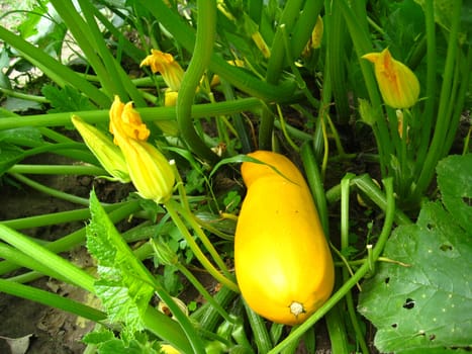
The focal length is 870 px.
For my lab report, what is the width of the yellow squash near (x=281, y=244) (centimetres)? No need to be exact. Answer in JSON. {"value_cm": 10}
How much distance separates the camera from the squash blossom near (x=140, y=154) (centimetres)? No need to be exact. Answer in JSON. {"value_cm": 83}
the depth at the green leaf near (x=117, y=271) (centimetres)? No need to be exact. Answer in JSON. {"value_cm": 78}
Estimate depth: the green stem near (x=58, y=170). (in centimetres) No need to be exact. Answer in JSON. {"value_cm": 119}
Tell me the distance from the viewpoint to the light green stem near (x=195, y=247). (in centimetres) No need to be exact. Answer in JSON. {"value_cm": 93}
